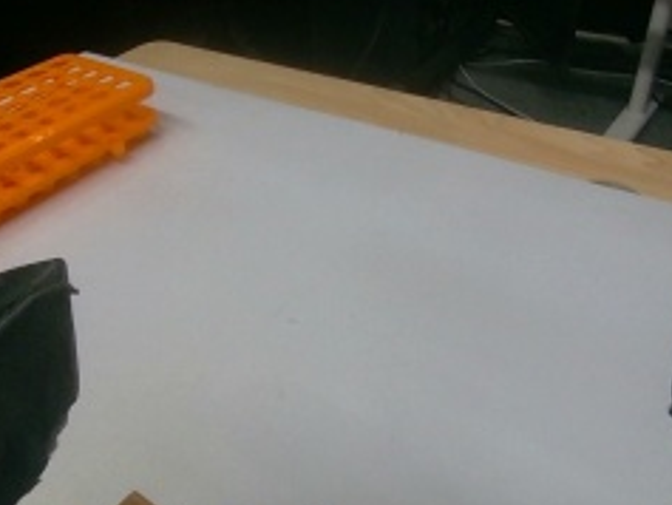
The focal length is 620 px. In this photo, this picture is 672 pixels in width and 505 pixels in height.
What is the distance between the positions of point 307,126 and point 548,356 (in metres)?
0.275

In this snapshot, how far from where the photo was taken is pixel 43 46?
46.77 inches

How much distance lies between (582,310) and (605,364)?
36mm

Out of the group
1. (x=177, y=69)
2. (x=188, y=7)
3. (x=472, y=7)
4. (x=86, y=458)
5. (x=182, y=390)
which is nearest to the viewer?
(x=86, y=458)

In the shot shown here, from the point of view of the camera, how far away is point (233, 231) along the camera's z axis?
1.298 ft

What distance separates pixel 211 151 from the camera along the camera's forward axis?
0.474 m

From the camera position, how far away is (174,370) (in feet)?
1.013

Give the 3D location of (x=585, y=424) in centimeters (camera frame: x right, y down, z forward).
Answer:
(10.8, 7.4, 27.2)

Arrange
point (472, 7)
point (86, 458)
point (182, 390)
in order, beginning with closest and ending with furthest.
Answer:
point (86, 458) → point (182, 390) → point (472, 7)

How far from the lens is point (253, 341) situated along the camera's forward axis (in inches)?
12.60

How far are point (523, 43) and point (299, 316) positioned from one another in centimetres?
205.4

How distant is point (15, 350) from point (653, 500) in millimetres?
252

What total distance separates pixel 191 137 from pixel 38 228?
142 mm

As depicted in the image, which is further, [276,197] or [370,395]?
[276,197]

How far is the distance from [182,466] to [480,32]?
6.755ft

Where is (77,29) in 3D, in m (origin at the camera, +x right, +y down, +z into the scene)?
(-0.540, -0.466, 1.258)

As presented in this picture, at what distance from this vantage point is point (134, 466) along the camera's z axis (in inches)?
10.54

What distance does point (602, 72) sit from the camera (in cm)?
192.9

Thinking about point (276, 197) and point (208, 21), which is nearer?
point (276, 197)

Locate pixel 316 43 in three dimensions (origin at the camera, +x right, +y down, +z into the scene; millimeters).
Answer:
(-56, -567, 1668)

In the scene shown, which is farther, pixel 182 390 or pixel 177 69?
pixel 177 69

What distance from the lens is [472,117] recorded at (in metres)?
0.527

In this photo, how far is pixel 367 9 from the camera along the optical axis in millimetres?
1577
